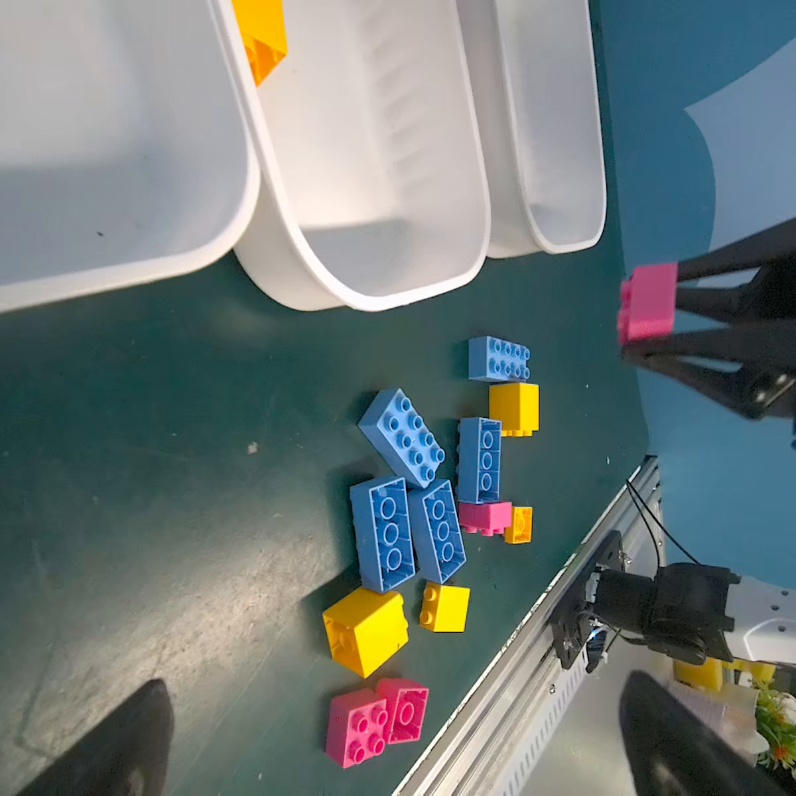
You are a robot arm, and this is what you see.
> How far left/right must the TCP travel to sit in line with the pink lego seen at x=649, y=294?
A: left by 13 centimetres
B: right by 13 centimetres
B: right by 13 centimetres
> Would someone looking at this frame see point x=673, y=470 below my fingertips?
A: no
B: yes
A: no
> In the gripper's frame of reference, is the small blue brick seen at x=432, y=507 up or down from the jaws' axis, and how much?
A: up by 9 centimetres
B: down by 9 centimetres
B: down by 9 centimetres
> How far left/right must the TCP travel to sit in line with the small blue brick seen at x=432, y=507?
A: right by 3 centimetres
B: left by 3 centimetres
A: right by 3 centimetres
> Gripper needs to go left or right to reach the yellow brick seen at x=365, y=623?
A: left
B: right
A: left
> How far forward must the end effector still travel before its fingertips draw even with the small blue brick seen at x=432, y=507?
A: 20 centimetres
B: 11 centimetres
A: 20 centimetres
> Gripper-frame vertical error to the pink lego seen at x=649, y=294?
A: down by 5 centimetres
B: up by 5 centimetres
B: up by 5 centimetres
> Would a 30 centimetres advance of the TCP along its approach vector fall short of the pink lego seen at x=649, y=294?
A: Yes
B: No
B: No
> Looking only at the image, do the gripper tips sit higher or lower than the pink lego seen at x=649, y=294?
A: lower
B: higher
A: lower
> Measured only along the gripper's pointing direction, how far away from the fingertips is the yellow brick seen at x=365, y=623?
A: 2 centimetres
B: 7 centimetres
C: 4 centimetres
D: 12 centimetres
D: 12 centimetres
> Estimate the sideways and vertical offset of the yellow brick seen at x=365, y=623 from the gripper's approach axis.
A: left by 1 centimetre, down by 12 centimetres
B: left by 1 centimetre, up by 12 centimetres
A: left by 1 centimetre, down by 12 centimetres
